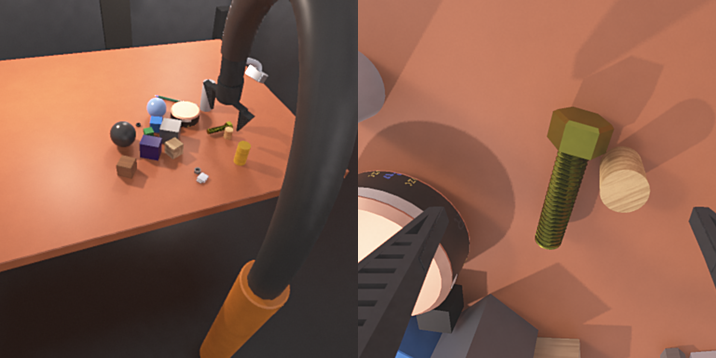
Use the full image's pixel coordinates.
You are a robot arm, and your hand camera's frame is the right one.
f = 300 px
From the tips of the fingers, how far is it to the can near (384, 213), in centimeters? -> 9.0 cm from the fingertips.
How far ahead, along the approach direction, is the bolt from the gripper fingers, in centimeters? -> About 2.8 cm along the axis.
